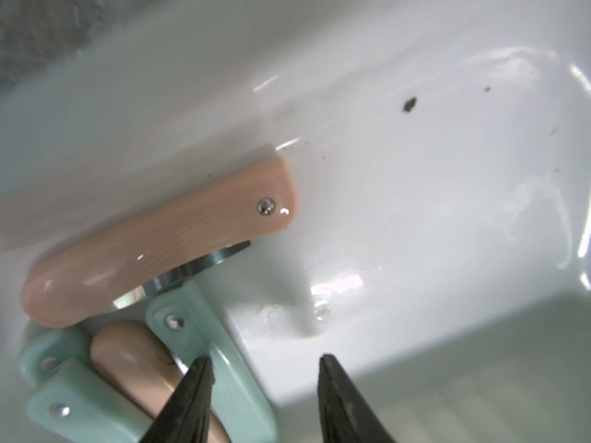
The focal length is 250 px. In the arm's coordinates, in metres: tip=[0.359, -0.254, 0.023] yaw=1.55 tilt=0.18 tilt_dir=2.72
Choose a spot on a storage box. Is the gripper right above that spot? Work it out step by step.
Storage box: pixel (412, 173)
Going straight down, the gripper lands at: (261, 344)
Offset right in the picture ≈ 0.053 m
Offset up in the picture ≈ 0.067 m
Picture right, in the arm's axes = (cos(yaw), sin(yaw)) = (cos(1.55), sin(1.55)) = (0.021, 1.000)
Picture up, in the arm's axes = (-sin(yaw), cos(yaw)) = (-1.000, 0.021)
Move = offset right · picture right + offset up · picture up = 0.053 · (0.021, 1.000) + 0.067 · (-1.000, 0.021) = (-0.066, 0.054) m
Goal = tip + move = (0.359, -0.254) + (-0.066, 0.054) = (0.293, -0.200) m
Distance to move = √((-0.066)² + 0.054²) = 0.085 m
Lined up (within 0.02 m)? 0.085 ≥ 0.02, so no
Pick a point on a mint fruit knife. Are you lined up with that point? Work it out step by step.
Mint fruit knife: pixel (239, 391)
Going straight down, the gripper lands at: (261, 344)
Offset right in the picture ≈ -0.010 m
Offset up in the picture ≈ -0.015 m
Picture right, in the arm's axes = (cos(yaw), sin(yaw)) = (cos(1.55), sin(1.55)) = (0.021, 1.000)
Picture up, in the arm's axes = (-sin(yaw), cos(yaw)) = (-1.000, 0.021)
Move = offset right · picture right + offset up · picture up = -0.010 · (0.021, 1.000) + (-0.015) · (-1.000, 0.021) = (0.015, -0.010) m
Goal = tip + move = (0.359, -0.254) + (0.015, -0.010) = (0.374, -0.264) m
Distance to move = √(0.015² + (-0.010)²) = 0.018 m
Lined up (within 0.02 m)? 0.018 < 0.02, so yes
